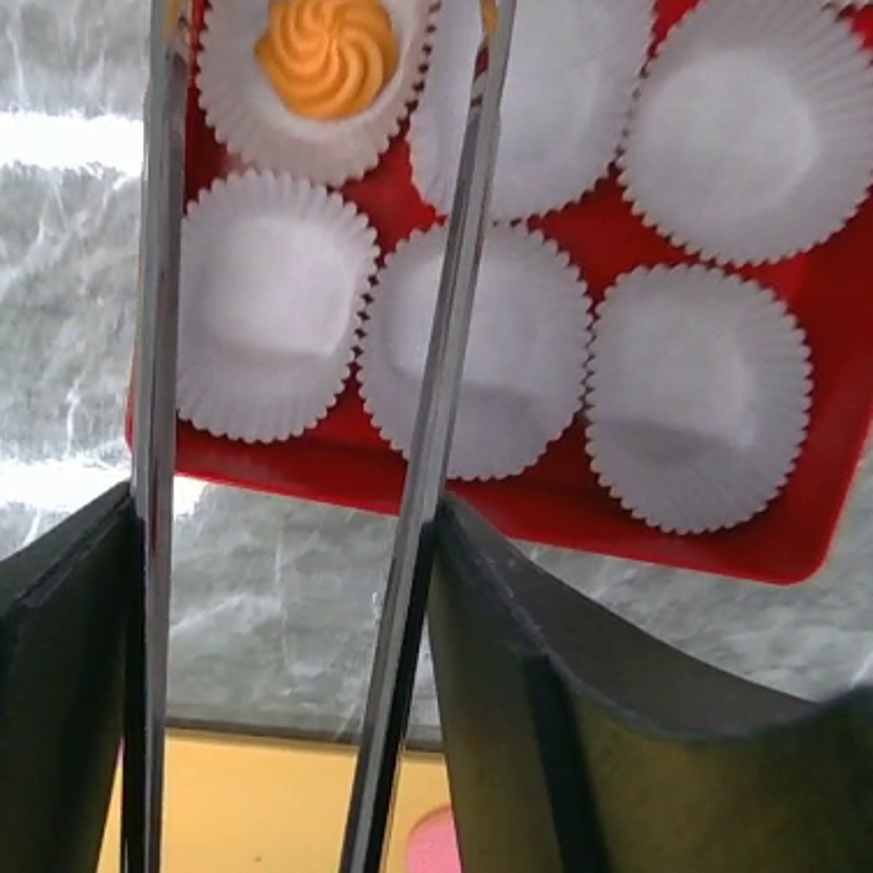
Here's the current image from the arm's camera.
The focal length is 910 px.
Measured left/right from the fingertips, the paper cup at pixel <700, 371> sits five inches right.
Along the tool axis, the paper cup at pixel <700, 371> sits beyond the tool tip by four inches.
